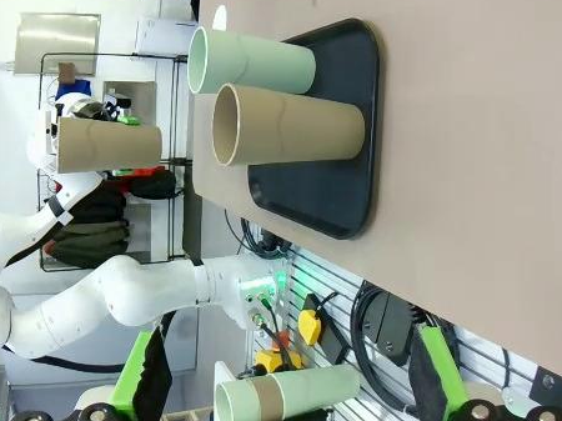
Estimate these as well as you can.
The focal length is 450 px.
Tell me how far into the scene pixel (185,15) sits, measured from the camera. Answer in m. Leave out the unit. 4.19
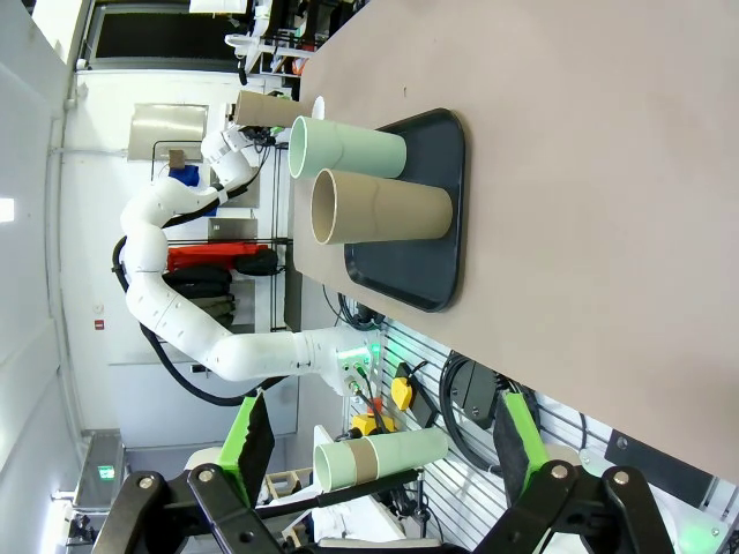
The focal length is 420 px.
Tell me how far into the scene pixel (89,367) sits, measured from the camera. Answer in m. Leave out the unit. 3.85
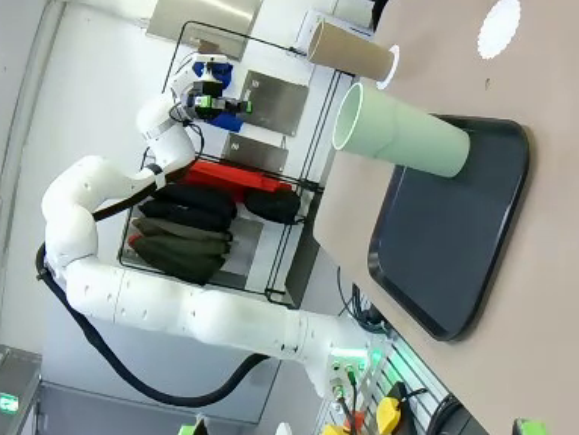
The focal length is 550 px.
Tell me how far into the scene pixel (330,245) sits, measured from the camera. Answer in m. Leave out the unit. 1.11
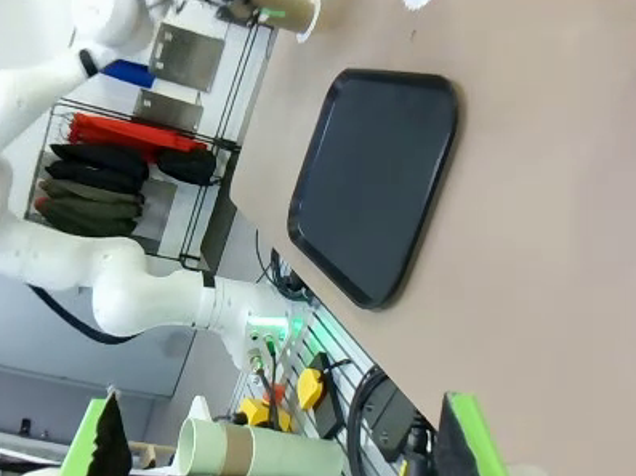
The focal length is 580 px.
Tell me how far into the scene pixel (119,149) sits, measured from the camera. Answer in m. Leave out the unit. 3.99
